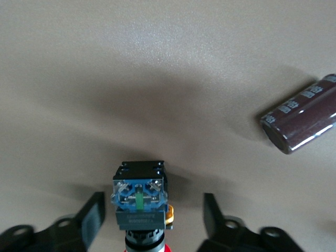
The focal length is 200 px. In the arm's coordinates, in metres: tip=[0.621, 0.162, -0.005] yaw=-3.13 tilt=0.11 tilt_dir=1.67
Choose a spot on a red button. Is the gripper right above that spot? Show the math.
Red button: at (140, 201)
Spot straight below the gripper: (156, 200)
Gap right in the image ~ -0.008 m
Gap up in the image ~ 0.020 m
Image right, in the arm's axes = (cos(yaw), sin(yaw)) = (cos(-3.13), sin(-3.13)) = (-1.000, -0.012)
Image up, in the arm's axes = (-sin(yaw), cos(yaw)) = (0.012, -1.000)
Move = gap right * image right + gap up * image up = -0.008 * (-1.000, -0.012) + 0.020 * (0.012, -1.000) = (0.008, -0.020) m
Target = tip + move = (0.621, 0.162) + (0.008, -0.020) = (0.629, 0.142) m
Length of the move = sqrt(0.008**2 + (-0.020)**2) = 0.022 m
Lined up (within 0.02 m)? 0.022 >= 0.02, so no
